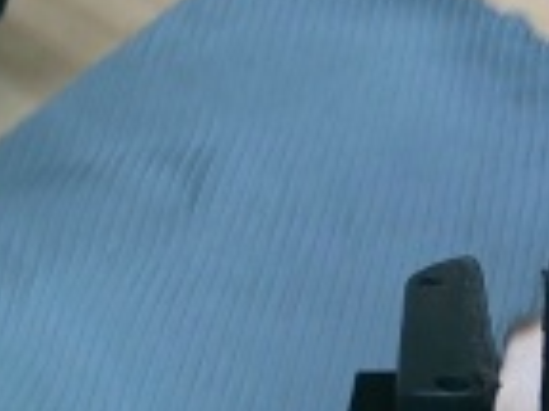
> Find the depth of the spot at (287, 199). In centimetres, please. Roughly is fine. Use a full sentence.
The spot at (287, 199) has a depth from the camera of 17 cm.
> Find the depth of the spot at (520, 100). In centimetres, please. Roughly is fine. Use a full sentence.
The spot at (520, 100) has a depth from the camera of 18 cm.
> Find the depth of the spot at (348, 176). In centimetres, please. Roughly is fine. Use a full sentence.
The spot at (348, 176) has a depth from the camera of 17 cm.
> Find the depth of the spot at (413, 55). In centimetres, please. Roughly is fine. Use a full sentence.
The spot at (413, 55) has a depth from the camera of 20 cm.
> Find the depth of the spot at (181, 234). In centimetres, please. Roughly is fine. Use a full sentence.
The spot at (181, 234) has a depth from the camera of 18 cm.
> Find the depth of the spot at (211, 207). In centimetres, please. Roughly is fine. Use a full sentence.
The spot at (211, 207) has a depth from the camera of 18 cm.
